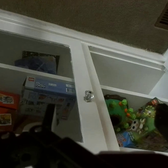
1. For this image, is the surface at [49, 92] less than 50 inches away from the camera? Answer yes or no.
yes
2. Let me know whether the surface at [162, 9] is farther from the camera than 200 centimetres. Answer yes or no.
no
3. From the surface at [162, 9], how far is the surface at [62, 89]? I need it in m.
~0.726 metres
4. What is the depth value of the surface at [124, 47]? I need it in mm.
~1099 millimetres
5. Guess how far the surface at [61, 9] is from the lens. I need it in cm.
~93.7 centimetres
